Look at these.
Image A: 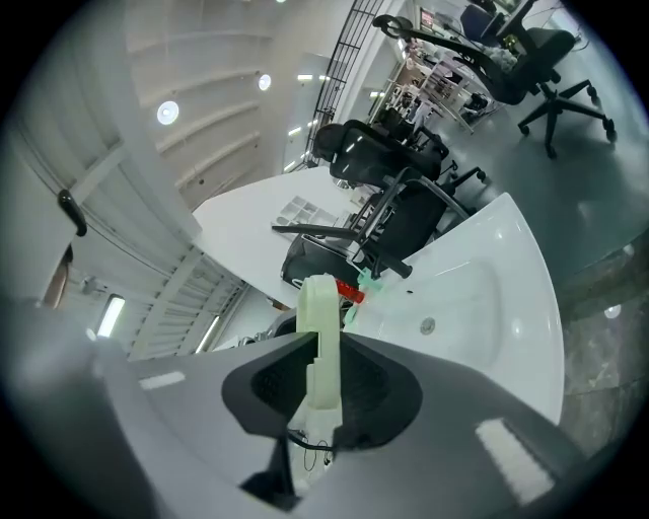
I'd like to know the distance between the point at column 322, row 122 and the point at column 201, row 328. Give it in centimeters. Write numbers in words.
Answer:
Seven hundred seventy-three centimetres.
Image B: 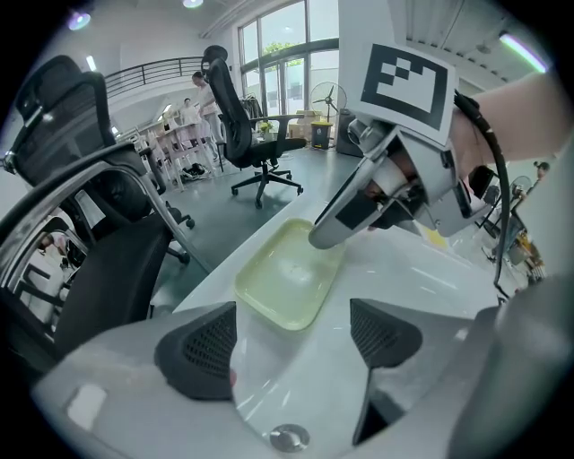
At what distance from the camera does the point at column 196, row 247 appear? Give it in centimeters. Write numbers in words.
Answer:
Seventy-seven centimetres.
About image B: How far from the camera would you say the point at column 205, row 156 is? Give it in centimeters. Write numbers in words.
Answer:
One hundred forty-five centimetres.
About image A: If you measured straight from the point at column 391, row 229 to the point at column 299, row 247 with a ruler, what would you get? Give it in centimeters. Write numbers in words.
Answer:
Ninety-nine centimetres.
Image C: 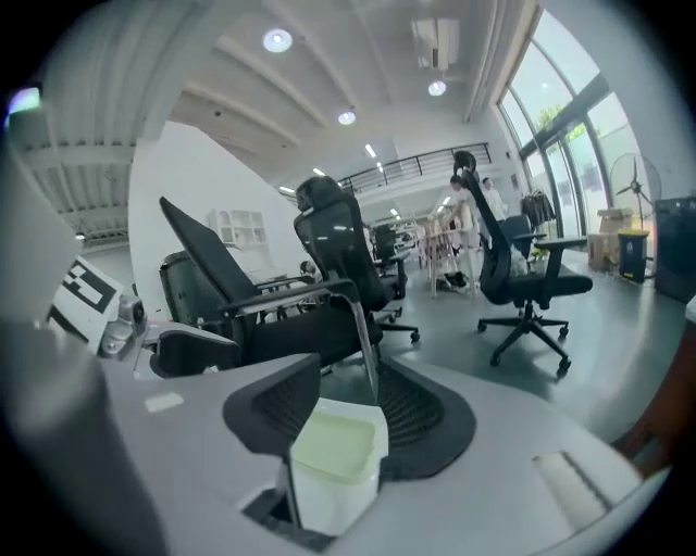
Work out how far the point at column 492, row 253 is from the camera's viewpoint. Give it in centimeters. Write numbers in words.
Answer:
Sixty-eight centimetres.
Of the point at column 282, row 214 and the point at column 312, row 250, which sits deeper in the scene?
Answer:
The point at column 282, row 214.
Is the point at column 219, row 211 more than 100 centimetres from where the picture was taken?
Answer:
Yes.
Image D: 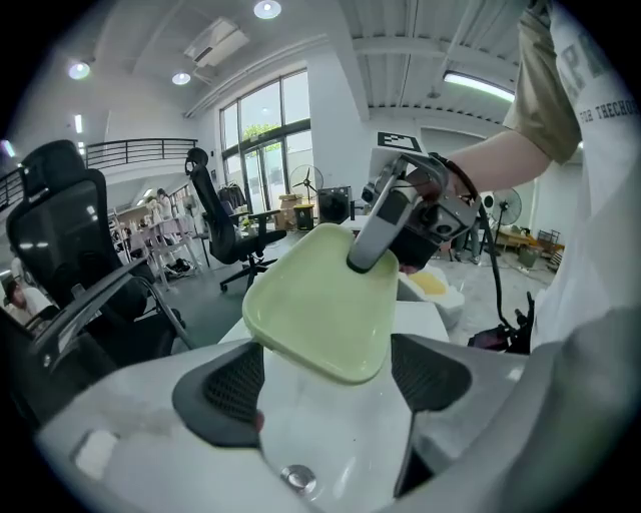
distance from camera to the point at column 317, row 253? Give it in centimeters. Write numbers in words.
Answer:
Twelve centimetres.
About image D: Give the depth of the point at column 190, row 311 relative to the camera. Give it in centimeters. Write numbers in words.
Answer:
Ninety-five centimetres.
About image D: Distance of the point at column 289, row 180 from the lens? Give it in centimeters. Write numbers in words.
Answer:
Three hundred fifty-seven centimetres.
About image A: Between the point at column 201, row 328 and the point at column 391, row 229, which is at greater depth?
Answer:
The point at column 201, row 328.
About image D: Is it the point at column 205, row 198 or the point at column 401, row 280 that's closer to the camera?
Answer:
The point at column 205, row 198.
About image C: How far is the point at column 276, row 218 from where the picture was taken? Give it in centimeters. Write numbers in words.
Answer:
Three hundred thirty-nine centimetres.
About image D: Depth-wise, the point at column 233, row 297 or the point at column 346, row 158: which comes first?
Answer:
The point at column 233, row 297.
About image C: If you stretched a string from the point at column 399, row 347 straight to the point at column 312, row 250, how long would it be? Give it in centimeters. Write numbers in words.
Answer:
Eighty-eight centimetres.
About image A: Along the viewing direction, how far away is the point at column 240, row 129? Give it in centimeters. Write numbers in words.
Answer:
Four hundred twenty-two centimetres.
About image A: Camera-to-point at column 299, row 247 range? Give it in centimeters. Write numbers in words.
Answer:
One hundred fifty-eight centimetres.
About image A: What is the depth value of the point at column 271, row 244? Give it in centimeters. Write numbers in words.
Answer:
Two hundred sixty-eight centimetres.
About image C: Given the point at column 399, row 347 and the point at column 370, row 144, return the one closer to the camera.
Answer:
The point at column 399, row 347.
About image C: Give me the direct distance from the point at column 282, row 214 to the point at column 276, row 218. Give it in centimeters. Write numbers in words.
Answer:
Twenty-seven centimetres.
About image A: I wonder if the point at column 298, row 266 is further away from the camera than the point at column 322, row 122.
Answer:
No.
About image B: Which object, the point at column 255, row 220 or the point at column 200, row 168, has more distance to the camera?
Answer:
The point at column 200, row 168.
